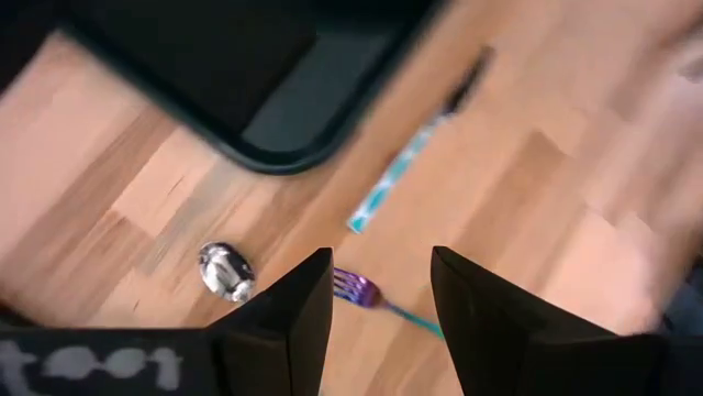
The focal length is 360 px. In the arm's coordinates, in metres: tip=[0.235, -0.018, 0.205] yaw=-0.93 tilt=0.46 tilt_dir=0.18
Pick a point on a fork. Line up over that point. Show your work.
Fork: at (355, 289)
Where the gripper would land: (315, 236)
Gap right in the picture ≈ 0.037 m
Gap up in the picture ≈ -0.050 m
Picture right, in the arm's axes = (cos(yaw), sin(yaw)) = (cos(-0.93), sin(-0.93)) = (0.598, -0.802)
Picture up, in the arm's axes = (-sin(yaw), cos(yaw)) = (0.802, 0.598)
Move = gap right × picture right + gap up × picture up = 0.037 × (0.598, -0.802) + (-0.050) × (0.802, 0.598) = (-0.018, -0.060) m
Target = tip + move = (0.235, -0.018) + (-0.018, -0.060) = (0.217, -0.078) m
Length of the move = √((-0.018)² + (-0.060)²) = 0.063 m
Lined up already (within 0.02 m)? 0.063 ≥ 0.02, so no
